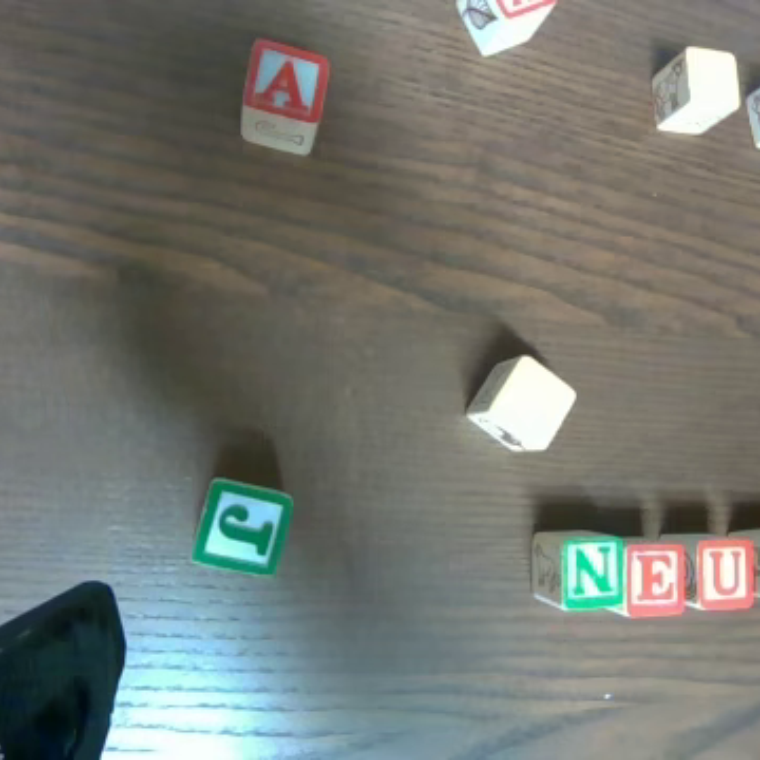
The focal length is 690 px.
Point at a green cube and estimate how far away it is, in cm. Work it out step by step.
Location: (245, 516)
Endpoints: (234, 568), (254, 486)
Apparent size = sqrt((254 - 234)^2 + (568 - 486)^2) = 84 px
True size: about 3.0 cm
Depth = focal length * true size / apparent size = 690 * 3.0 / 84 = 24.6 cm
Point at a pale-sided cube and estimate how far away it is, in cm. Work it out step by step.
Location: (695, 85)
Endpoints: (696, 47), (696, 134)
Apparent size = 134 - 47 = 87 px
True size: about 4.2 cm
Depth = focal length * true size / apparent size = 690 * 4.2 / 87 = 33.3 cm
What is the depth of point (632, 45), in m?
0.362
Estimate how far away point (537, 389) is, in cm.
28.9
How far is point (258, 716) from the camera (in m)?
0.270
